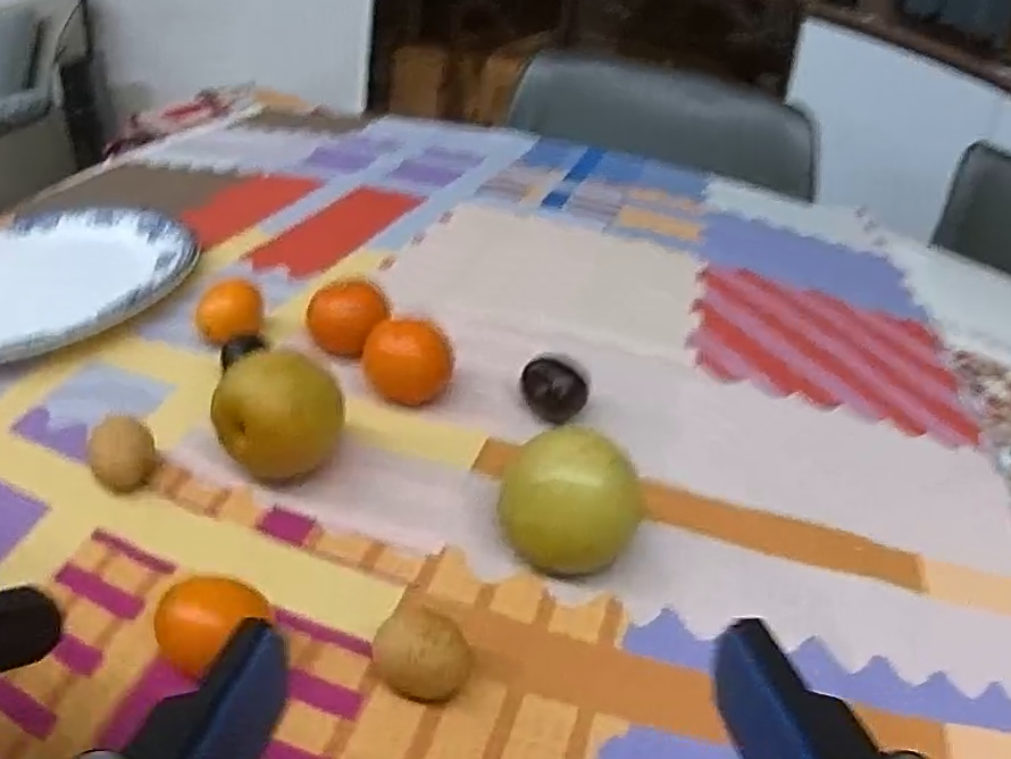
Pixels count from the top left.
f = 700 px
(1) If the brown pear @ (276,411) were nudged slightly leftward in the image, would it get farther sideways from the green pear @ (568,500)?
A. yes
B. no
Solution: A
(2) To crop this photo so the green pear @ (568,500) stays in but the brown pear @ (276,411) is cut off, which side should I trim from, right or left?
A. left
B. right
Solution: A
